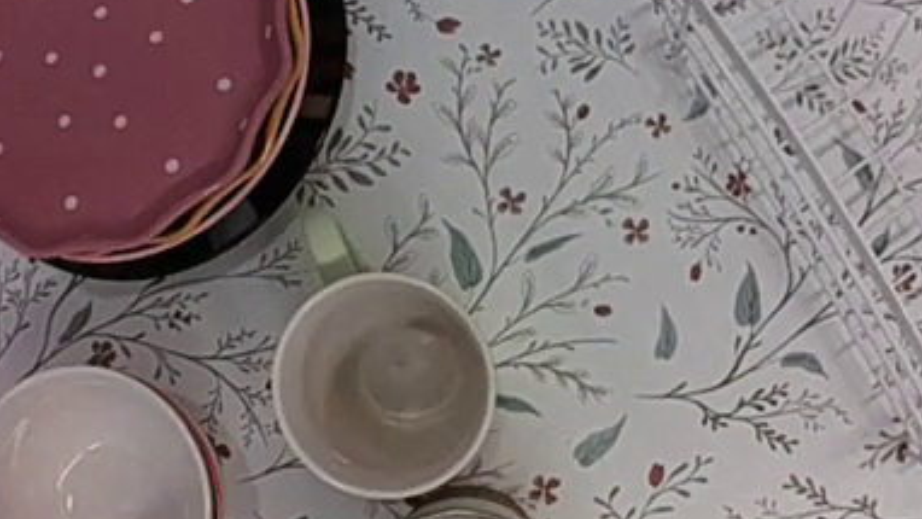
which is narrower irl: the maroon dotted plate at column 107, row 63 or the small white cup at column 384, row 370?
The small white cup.
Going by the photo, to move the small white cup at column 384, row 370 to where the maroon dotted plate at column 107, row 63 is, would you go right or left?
Left.
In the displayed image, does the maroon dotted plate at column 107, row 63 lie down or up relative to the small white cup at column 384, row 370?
Up.
